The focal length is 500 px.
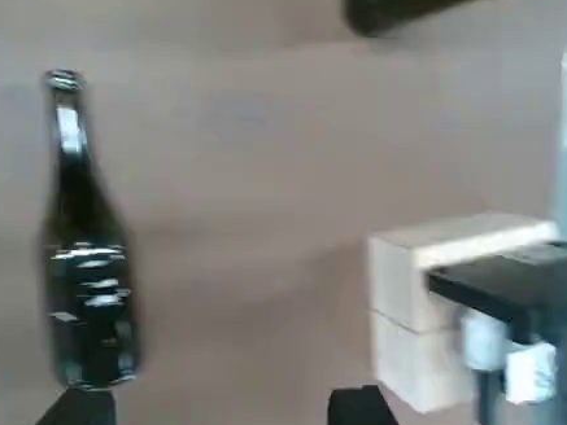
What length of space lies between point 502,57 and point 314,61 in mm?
267

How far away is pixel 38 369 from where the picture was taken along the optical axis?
1.660 feet

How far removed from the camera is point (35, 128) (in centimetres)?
47.9

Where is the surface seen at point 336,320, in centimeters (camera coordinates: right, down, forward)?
(6.6, 13.7, 63.2)

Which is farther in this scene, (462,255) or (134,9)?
(462,255)

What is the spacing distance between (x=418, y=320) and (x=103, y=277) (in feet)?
1.110

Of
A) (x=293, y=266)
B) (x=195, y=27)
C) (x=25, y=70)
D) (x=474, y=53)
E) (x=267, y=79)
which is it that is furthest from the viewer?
(x=474, y=53)

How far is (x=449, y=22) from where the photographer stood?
0.637 metres

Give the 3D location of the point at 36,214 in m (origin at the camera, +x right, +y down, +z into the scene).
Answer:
(-0.247, 0.002, 0.489)

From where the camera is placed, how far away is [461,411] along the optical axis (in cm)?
72.7

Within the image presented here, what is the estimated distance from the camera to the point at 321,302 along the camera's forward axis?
2.037 feet

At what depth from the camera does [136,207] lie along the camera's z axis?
525mm

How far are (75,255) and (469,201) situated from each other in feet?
1.636

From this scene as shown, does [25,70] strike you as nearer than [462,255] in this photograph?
Yes

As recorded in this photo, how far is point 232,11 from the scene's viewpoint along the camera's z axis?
537 mm

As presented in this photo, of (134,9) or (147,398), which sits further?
(147,398)

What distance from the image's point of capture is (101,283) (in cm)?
44.3

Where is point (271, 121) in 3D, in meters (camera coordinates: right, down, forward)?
(-0.014, -0.102, 0.568)

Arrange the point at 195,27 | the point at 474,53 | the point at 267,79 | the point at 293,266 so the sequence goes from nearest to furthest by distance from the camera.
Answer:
the point at 195,27 → the point at 267,79 → the point at 293,266 → the point at 474,53

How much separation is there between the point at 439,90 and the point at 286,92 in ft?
0.674

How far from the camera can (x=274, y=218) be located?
23.01 inches

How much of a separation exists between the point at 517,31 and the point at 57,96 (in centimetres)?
56.9

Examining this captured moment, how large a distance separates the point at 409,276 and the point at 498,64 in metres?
0.317
